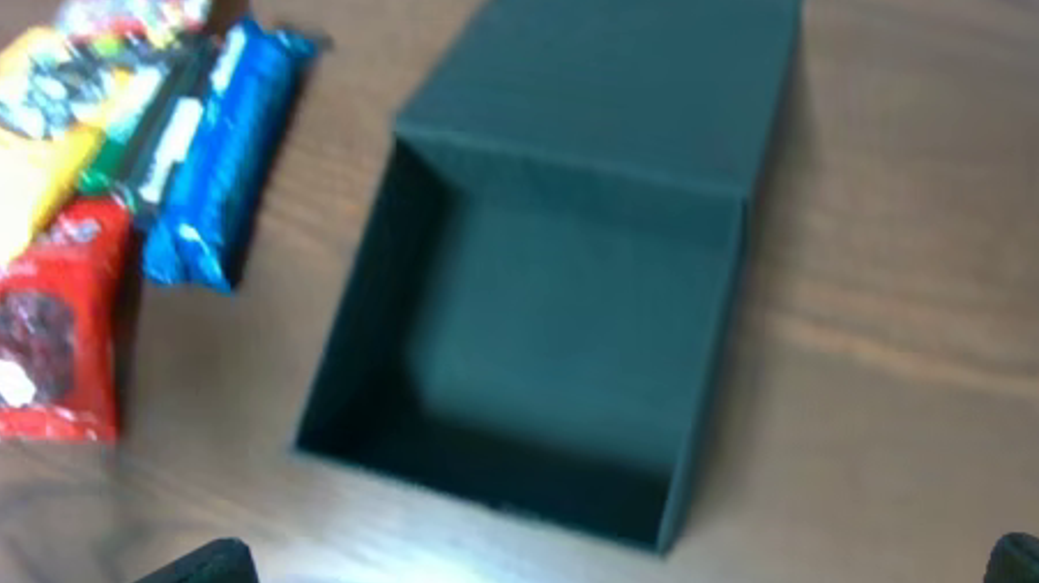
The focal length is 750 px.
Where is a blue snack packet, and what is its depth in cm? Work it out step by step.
Position in the image: (194, 240)
Edges: (182, 282), (272, 32)
Span in pixels = √((272 - 182)² + (282 - 32)²) = 266 px
Actual span ≈ 17.5 cm
Depth = focal length · actual span / span in pixels = 750 · 17.5 / 266 = 49.3 cm
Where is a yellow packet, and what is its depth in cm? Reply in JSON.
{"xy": [5, 160], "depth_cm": 48.4}
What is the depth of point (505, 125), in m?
0.409
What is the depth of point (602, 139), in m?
0.398
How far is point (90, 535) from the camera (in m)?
0.470
